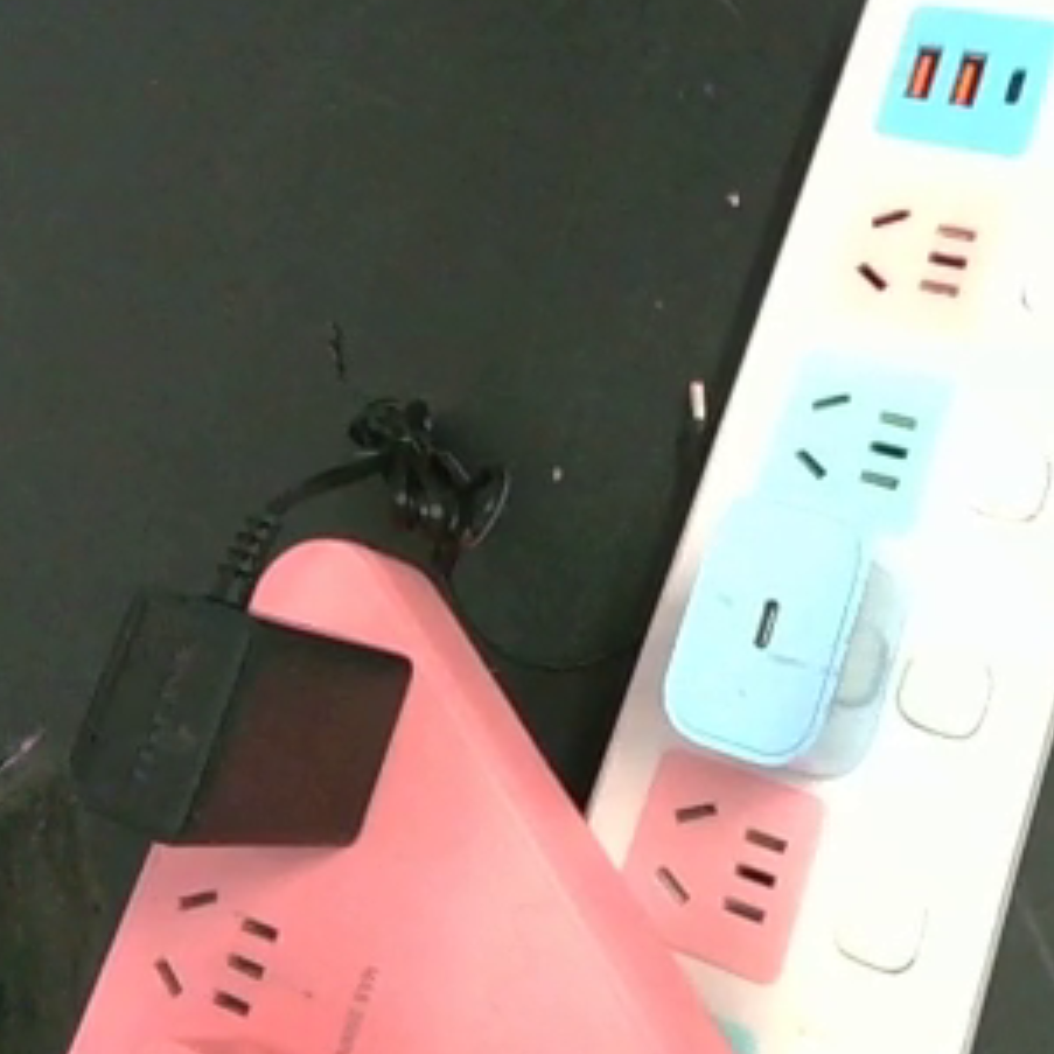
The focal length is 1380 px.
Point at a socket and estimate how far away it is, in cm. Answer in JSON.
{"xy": [723, 845], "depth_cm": 25.1}
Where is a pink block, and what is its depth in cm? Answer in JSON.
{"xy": [428, 1013], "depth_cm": 22.4}
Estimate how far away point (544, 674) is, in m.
0.304
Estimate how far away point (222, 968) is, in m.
0.236
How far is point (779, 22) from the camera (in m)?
0.348
